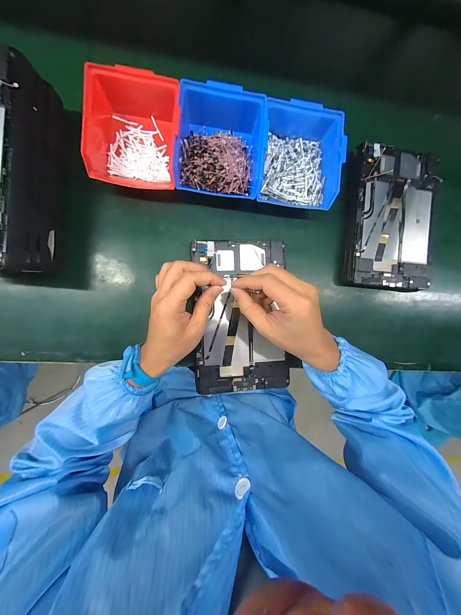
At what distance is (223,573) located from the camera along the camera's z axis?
16.1cm

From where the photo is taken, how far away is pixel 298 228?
0.371m

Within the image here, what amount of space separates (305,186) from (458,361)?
1.558 feet

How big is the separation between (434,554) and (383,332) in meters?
0.297

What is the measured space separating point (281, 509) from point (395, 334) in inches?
13.87

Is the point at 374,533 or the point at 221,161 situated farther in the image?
the point at 221,161

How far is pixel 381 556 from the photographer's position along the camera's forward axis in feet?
0.605

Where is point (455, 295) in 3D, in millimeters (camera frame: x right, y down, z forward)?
(443, -24, 411)

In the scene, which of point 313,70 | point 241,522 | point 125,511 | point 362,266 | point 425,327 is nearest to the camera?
point 241,522

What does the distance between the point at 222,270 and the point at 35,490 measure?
35.2 centimetres

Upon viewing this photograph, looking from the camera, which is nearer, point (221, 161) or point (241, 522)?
point (241, 522)

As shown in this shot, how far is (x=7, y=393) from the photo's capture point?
0.579 meters

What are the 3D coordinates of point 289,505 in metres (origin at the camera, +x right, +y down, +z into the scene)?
(0.063, 0.211, 0.221)

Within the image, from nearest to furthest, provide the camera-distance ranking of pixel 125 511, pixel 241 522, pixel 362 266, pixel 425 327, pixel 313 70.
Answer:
pixel 241 522 < pixel 125 511 < pixel 362 266 < pixel 425 327 < pixel 313 70

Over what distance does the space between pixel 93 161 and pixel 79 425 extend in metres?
0.364

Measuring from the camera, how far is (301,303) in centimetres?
21.0

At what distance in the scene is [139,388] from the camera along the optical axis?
26.6cm

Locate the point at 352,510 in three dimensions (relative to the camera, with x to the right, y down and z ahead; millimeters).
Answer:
(126, 211, 216)

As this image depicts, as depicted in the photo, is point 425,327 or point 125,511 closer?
point 125,511

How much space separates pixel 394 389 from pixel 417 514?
155 millimetres

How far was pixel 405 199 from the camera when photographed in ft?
1.205

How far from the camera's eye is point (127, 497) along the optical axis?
232 millimetres

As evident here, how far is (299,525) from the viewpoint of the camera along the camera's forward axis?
0.676 ft
